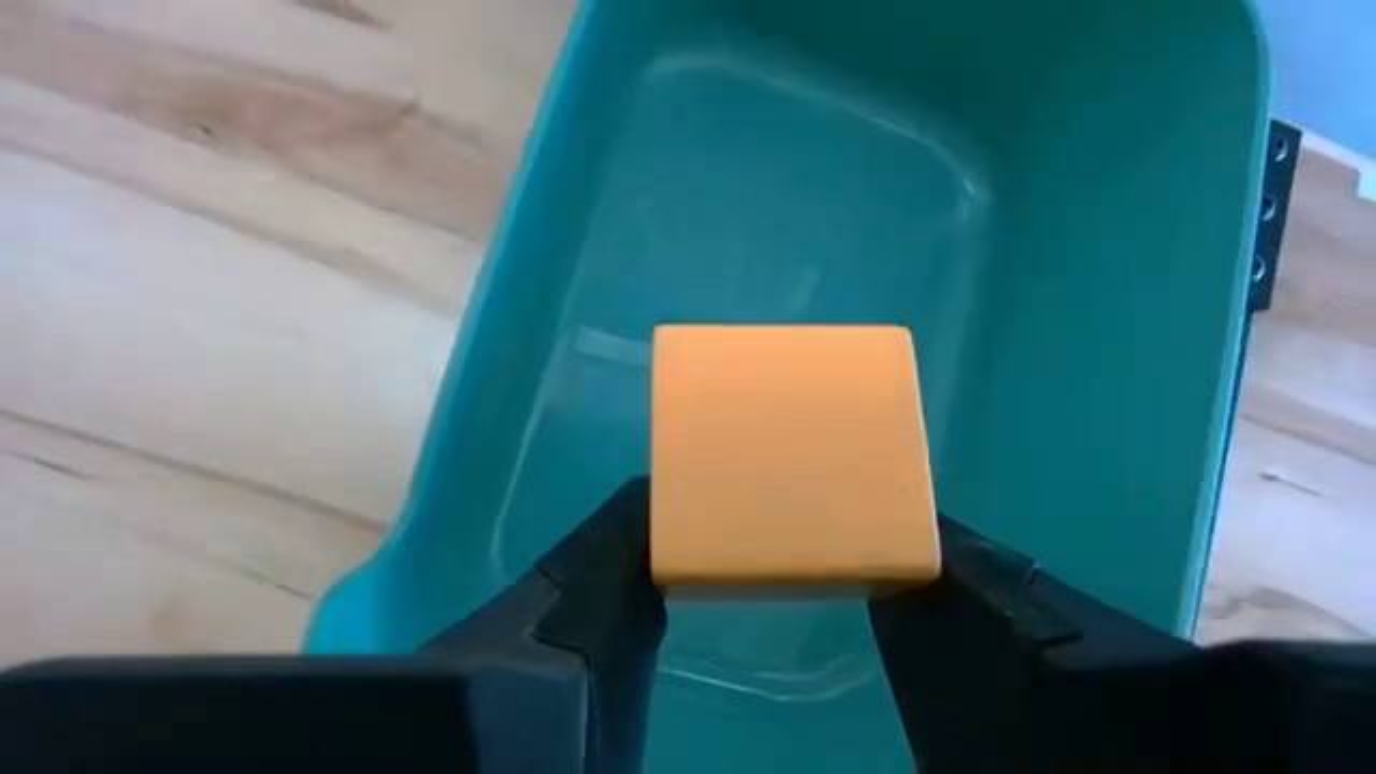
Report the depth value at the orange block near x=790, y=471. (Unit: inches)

3.1 in

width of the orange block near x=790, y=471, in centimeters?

3.2 cm

